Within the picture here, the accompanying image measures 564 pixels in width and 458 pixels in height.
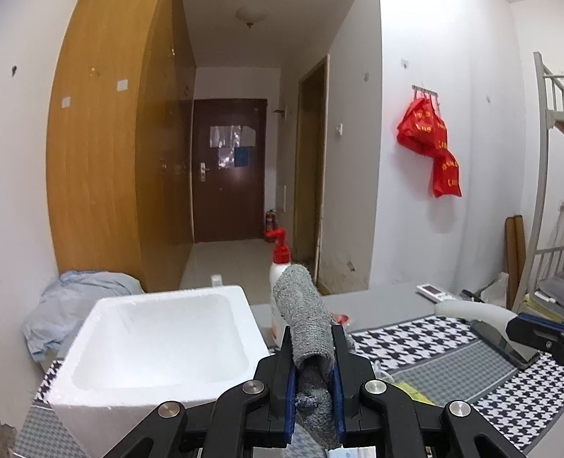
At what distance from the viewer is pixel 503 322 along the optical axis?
14.6 cm

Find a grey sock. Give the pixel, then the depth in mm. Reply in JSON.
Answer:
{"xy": [306, 331], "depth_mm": 94}

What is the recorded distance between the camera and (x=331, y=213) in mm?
2084

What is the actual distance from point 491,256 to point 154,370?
2385mm

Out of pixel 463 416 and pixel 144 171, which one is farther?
pixel 144 171

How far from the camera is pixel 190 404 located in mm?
140

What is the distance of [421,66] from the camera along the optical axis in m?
1.314

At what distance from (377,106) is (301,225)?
5.832ft

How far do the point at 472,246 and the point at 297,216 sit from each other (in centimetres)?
180.2

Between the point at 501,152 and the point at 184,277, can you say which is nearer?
the point at 501,152

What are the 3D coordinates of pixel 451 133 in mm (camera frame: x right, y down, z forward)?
(1051, -648, 1452)

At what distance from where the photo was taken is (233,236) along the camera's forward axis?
4.004 meters

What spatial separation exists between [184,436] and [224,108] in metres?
4.040

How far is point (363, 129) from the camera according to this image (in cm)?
154.6

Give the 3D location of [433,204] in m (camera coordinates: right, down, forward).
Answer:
(0.931, -0.176, 1.525)

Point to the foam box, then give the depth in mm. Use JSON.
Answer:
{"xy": [154, 354], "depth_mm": 283}

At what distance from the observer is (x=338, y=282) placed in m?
1.986

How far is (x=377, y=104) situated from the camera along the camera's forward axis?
137.6 centimetres

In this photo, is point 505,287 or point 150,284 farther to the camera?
point 505,287
